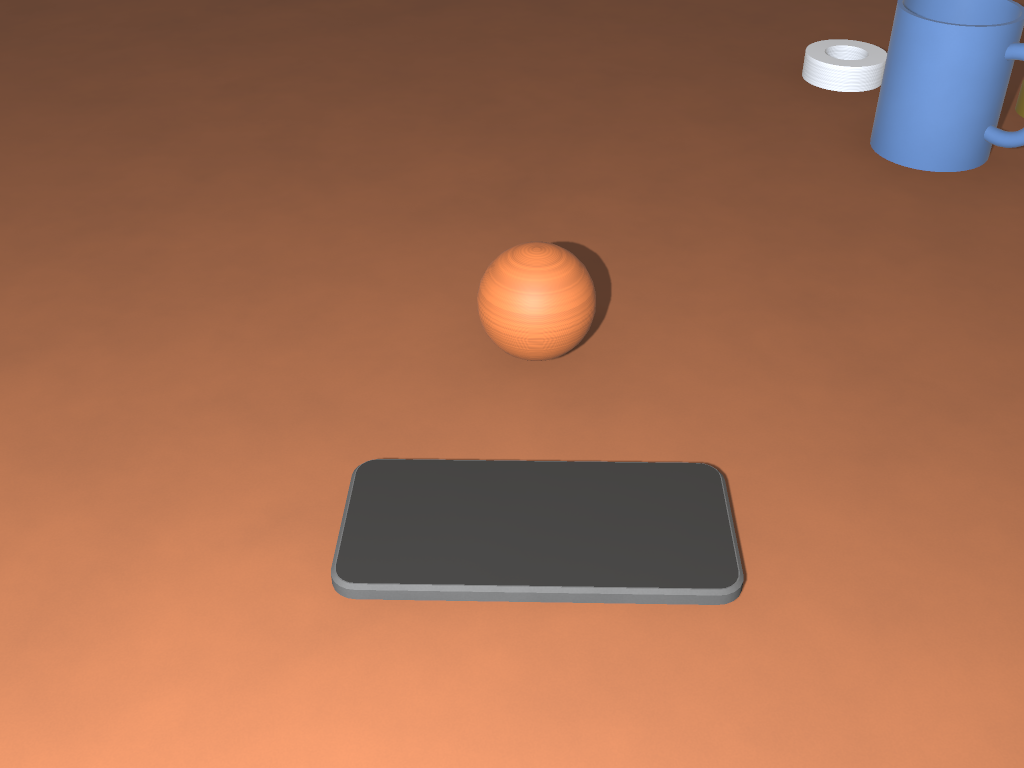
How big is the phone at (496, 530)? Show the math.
True size ≈ 15.3 cm
Edges: (340, 528), (735, 534)
Size in pixels = √((735 − 340)² + (534 − 528)²) = 395 px
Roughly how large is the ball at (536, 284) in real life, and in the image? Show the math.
True size ≈ 5.5 cm
Edges: (536, 241), (536, 360)
Size in pixels = 360 − 241 = 119 px
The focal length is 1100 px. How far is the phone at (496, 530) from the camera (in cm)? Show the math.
Distance from the camera = focal length × true size / size in pixels = 1100 × 15.3 / 395 = 42.6 cm
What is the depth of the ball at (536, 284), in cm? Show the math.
Distance from the camera = focal length × true size / size in pixels = 1100 × 5.5 / 119 = 50.8 cm
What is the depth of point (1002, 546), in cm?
42.9
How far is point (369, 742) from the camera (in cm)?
35.9
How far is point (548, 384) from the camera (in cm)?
51.8
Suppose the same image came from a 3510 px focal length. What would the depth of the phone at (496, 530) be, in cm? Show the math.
Distance from the camera = focal length × true size / size in pixels = 3510 × 15.3 / 395 = 136.0 cm
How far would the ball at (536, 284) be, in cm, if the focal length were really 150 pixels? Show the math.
Distance from the camera = focal length × true size / size in pixels = 150 × 5.5 / 119 = 6.9 cm
